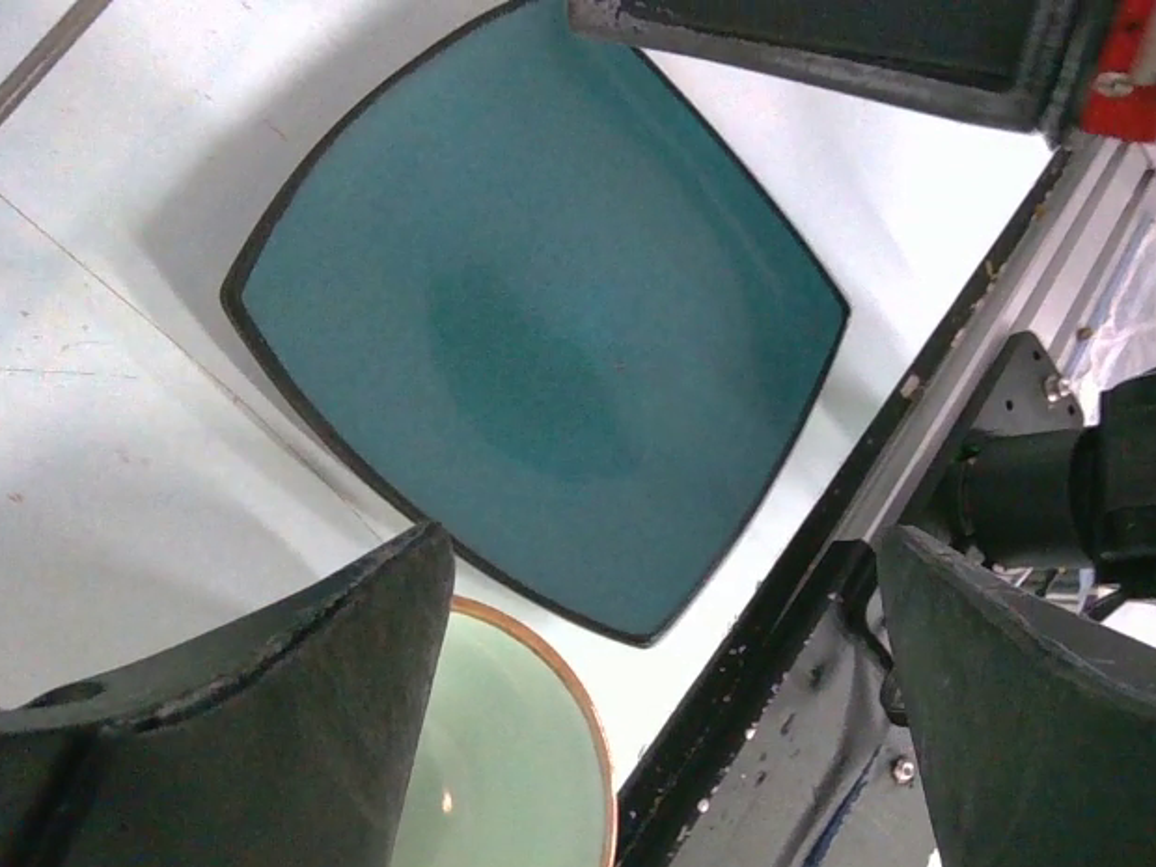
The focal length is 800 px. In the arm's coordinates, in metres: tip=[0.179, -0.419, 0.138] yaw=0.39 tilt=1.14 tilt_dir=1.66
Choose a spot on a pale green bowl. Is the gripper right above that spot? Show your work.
Pale green bowl: pixel (509, 815)
Where the gripper would land: (442, 561)
Gap right in the image ≈ 0.010 m
Gap up in the image ≈ -0.070 m
Image right, in the arm's axes = (cos(yaw), sin(yaw)) = (cos(0.39), sin(0.39)) = (0.925, 0.380)
Image up, in the arm's axes = (-sin(yaw), cos(yaw)) = (-0.380, 0.925)
Move = gap right × image right + gap up × image up = 0.010 × (0.925, 0.380) + (-0.070) × (-0.380, 0.925) = (0.036, -0.061) m
Goal = tip + move = (0.179, -0.419) + (0.036, -0.061) = (0.215, -0.480) m
Length of the move = √(0.036² + (-0.061)²) = 0.071 m
Lined up (within 0.02 m)? 0.071 ≥ 0.02, so no
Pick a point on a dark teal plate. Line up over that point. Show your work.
Dark teal plate: pixel (536, 308)
Where the gripper would land: (442, 561)
Gap right in the image ≈ 0.023 m
Gap up in the image ≈ 0.085 m
Image right, in the arm's axes = (cos(yaw), sin(yaw)) = (cos(0.39), sin(0.39)) = (0.925, 0.380)
Image up, in the arm's axes = (-sin(yaw), cos(yaw)) = (-0.380, 0.925)
Move = gap right × image right + gap up × image up = 0.023 × (0.925, 0.380) + 0.085 × (-0.380, 0.925) = (-0.011, 0.087) m
Goal = tip + move = (0.179, -0.419) + (-0.011, 0.087) = (0.168, -0.332) m
Length of the move = √((-0.011)² + 0.087²) = 0.088 m
Already lined up (within 0.02 m)? 0.088 ≥ 0.02, so no
